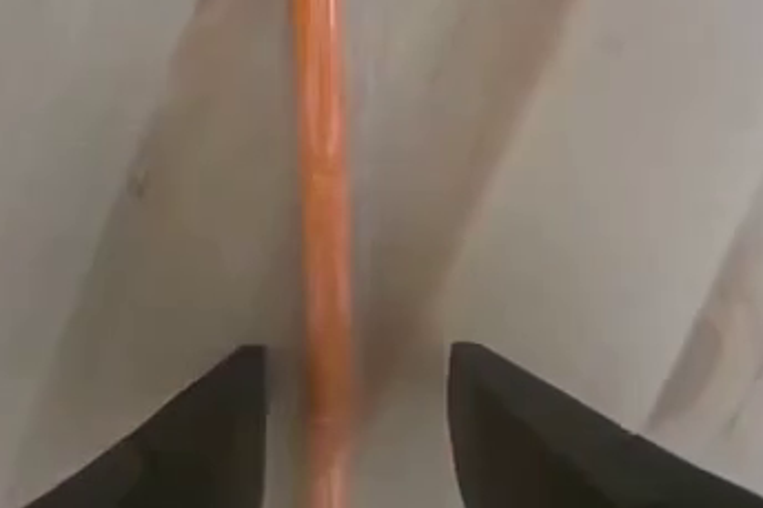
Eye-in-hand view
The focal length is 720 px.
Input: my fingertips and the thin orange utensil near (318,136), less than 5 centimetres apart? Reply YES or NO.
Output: YES
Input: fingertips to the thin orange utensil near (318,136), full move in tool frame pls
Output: left: 0.7 centimetres / up: 3.5 centimetres / forward: 0.7 centimetres
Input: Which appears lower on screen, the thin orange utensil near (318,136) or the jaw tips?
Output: the jaw tips
